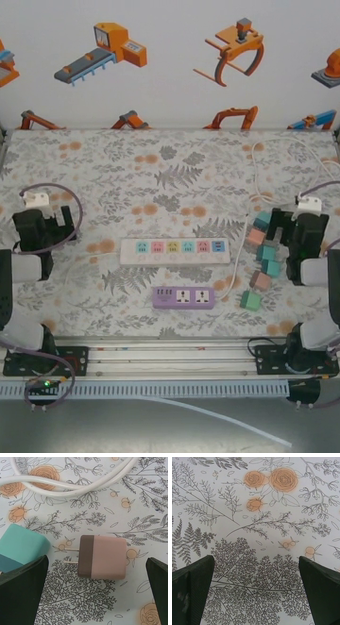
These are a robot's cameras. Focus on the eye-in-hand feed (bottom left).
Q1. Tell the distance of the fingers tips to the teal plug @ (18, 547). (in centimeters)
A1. I estimate 7.4 centimeters.

